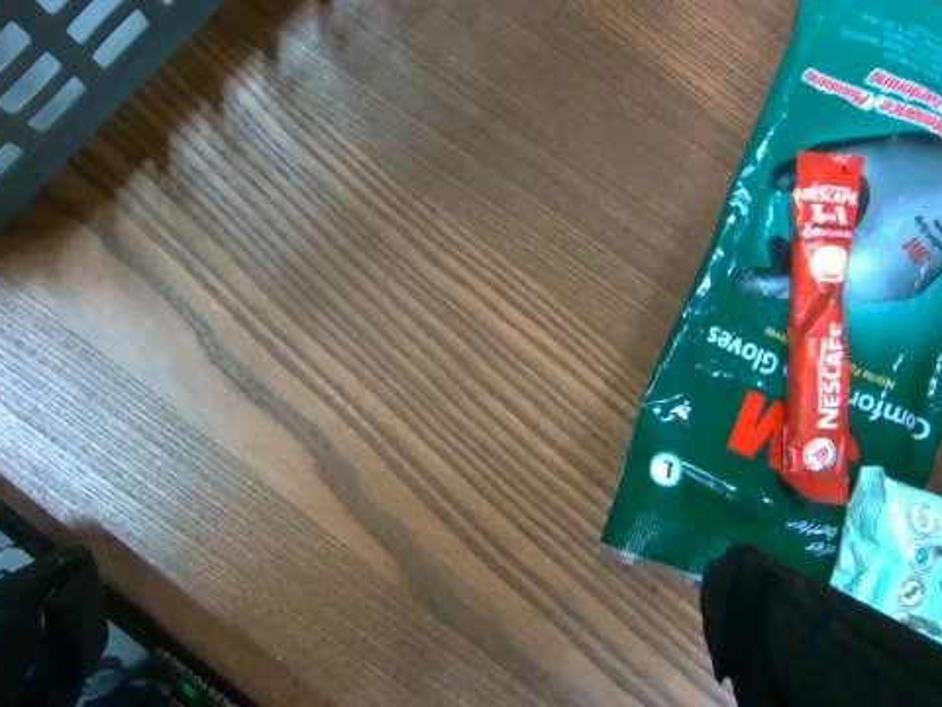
Query: Would shifting the gripper to the right, as the camera sees it, shrink its sideways misalignment with the packet near 907,81?
Result: Yes.
Query: If someone viewed this photo upside down, would the packet near 907,81 look lower than the pale tissue pack to them?
Result: Yes.
Query: Should the camera pan left to bring the pale tissue pack to the centre of the shot?
Result: No.
Query: If you stood in front of the camera, facing it, which way, left or right, would you turn your head to look straight at the pale tissue pack?
Result: Left.
Query: Suppose a robot must pull the packet near 907,81, not push it, so it ends up further off-centre in the image. Which side of the packet near 907,81 should the gripper hold, left or right?
Result: Right.
